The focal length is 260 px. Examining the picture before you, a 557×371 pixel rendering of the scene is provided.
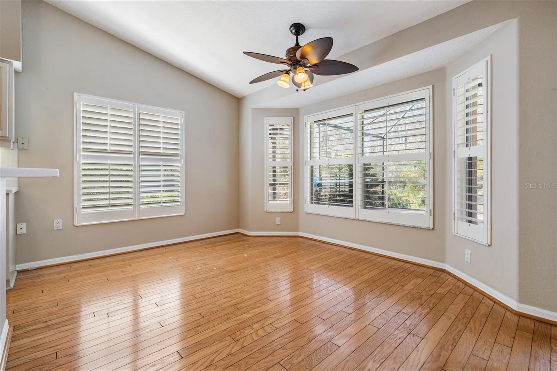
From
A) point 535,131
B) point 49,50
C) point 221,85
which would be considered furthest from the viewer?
point 221,85

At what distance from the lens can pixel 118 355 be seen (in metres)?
1.60

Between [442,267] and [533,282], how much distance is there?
1027mm

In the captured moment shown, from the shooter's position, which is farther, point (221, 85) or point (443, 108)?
point (221, 85)

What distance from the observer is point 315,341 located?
173 cm

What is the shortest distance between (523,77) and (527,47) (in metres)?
0.24

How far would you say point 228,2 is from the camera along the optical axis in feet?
8.92

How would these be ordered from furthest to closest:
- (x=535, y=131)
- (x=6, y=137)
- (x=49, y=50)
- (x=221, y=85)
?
1. (x=221, y=85)
2. (x=49, y=50)
3. (x=6, y=137)
4. (x=535, y=131)

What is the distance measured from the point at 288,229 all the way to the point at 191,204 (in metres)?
1.81

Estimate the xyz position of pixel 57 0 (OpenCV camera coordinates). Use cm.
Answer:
(-269, -226, 311)

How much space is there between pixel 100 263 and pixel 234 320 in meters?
2.42

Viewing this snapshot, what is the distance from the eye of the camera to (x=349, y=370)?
57.8 inches

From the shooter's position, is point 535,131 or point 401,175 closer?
point 535,131

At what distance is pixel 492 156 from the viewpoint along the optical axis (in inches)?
93.0

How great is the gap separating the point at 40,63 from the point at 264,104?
307 centimetres

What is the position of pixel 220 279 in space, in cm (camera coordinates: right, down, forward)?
(-64, 105, 284)

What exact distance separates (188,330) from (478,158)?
303cm

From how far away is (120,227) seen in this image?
377 centimetres

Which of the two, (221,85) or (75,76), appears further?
(221,85)

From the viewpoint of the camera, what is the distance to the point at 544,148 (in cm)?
202

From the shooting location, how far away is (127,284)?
8.85 feet

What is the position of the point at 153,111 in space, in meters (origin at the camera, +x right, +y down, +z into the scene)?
(-1.99, -1.19, 4.07)

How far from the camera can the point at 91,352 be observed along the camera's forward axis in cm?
163
